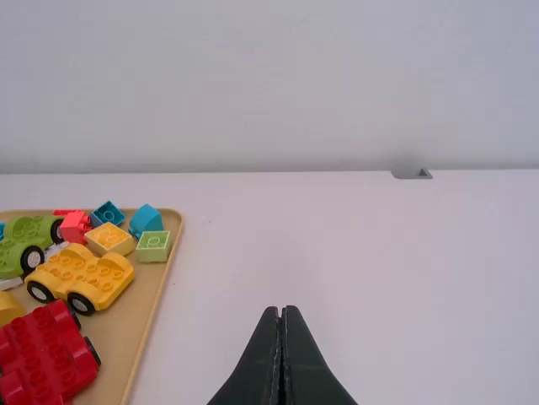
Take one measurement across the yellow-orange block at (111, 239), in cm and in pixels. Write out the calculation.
True size: about 5.3 cm
Edge pixels: (86, 239), (132, 239)
Size in the image = 132 - 86 = 46 px
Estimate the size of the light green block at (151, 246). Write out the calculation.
True size: about 3.8 cm
Edge pixels: (136, 246), (171, 246)
Size in the image = 171 - 136 = 35 px
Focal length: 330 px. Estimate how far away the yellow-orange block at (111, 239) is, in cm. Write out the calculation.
Distance from the camera = focal length * true size / size in the image = 330 * 5.3 / 46 = 38.0 cm
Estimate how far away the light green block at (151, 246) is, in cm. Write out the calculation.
Distance from the camera = focal length * true size / size in the image = 330 * 3.8 / 35 = 35.8 cm
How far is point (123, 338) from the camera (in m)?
0.294
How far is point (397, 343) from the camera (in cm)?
29.4
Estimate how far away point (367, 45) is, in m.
0.490
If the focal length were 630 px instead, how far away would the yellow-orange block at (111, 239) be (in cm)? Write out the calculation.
Distance from the camera = focal length * true size / size in the image = 630 * 5.3 / 46 = 72.6 cm
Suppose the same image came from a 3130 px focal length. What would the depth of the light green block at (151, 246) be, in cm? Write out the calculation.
Distance from the camera = focal length * true size / size in the image = 3130 * 3.8 / 35 = 339.8 cm
